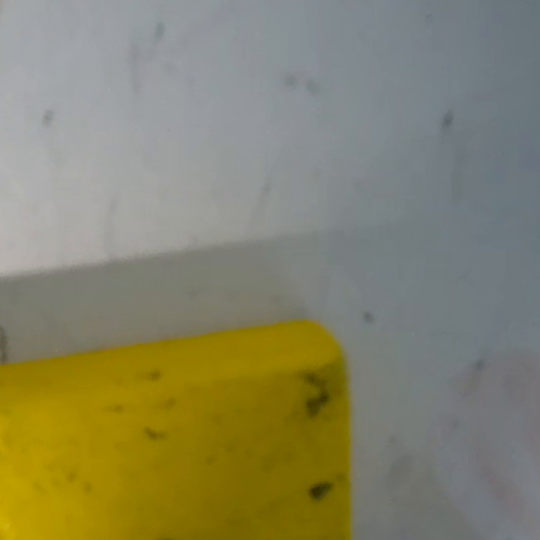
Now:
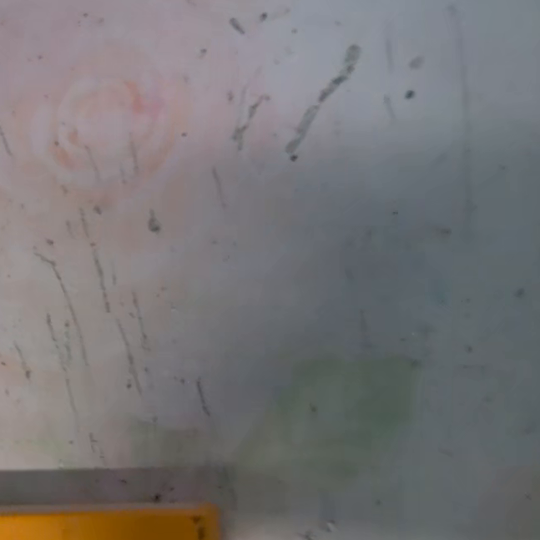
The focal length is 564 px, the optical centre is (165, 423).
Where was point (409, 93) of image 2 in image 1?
out of view
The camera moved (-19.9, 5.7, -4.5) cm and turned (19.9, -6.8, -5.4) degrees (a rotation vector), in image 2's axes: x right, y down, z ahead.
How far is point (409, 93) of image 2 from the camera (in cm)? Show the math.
In image 1: out of view, so can't triangulate
Depth by eye ≈ 13.5 cm
